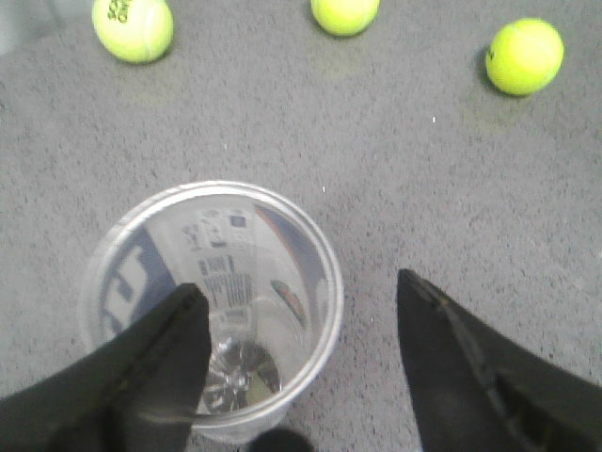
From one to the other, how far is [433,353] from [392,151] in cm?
33.6

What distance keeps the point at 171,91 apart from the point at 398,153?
0.216 metres

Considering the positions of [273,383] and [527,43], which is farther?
[527,43]

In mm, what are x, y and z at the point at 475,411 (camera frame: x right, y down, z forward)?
(30, 35, 80)

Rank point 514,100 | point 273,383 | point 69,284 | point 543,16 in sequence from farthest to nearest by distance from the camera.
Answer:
point 543,16
point 514,100
point 69,284
point 273,383

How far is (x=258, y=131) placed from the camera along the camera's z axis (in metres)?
0.418

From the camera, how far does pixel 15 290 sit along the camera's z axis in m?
0.337

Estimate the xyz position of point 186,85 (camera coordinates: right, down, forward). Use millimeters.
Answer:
(-108, -112, 434)

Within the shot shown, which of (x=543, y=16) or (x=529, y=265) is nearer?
(x=529, y=265)

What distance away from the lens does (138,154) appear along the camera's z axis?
396 mm

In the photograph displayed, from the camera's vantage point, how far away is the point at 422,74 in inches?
18.22

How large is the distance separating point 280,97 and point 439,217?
0.183 m

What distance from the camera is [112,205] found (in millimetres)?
373

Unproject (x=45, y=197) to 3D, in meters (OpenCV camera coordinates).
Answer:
(-0.205, -0.006, 0.372)

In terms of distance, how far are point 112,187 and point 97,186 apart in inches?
0.46

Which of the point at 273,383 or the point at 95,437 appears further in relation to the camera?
the point at 273,383

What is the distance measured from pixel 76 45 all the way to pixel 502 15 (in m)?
0.443

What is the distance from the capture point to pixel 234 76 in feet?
1.455

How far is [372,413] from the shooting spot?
1.040 ft

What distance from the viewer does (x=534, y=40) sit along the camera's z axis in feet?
1.350

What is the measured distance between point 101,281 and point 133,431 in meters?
0.078

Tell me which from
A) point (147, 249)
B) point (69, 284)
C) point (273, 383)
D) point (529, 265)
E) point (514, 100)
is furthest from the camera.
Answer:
point (514, 100)

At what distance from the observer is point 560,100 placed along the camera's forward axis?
0.461 metres
